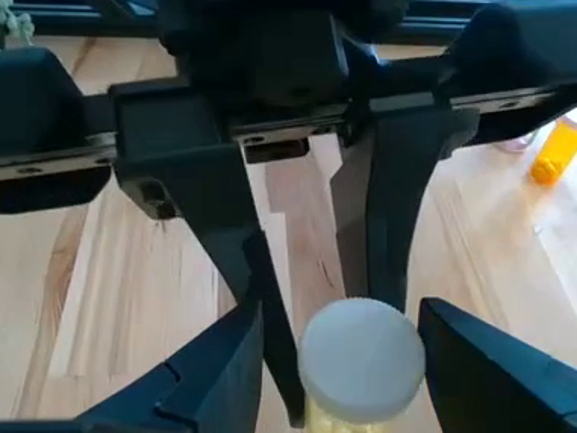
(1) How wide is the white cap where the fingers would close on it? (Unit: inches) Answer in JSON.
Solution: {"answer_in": 1.0}
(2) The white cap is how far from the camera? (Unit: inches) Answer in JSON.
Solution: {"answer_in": 3.9}
